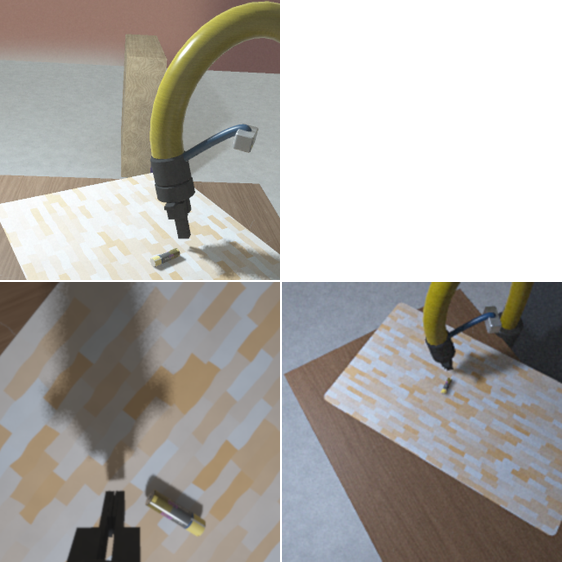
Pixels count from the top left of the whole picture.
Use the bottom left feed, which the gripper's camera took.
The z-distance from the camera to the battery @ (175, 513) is 19.2 cm.
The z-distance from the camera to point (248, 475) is 21.0 cm.
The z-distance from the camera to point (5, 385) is 18.9 cm.
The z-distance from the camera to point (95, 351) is 19.3 cm.
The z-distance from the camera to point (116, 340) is 19.4 cm.
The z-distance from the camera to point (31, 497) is 19.6 cm.
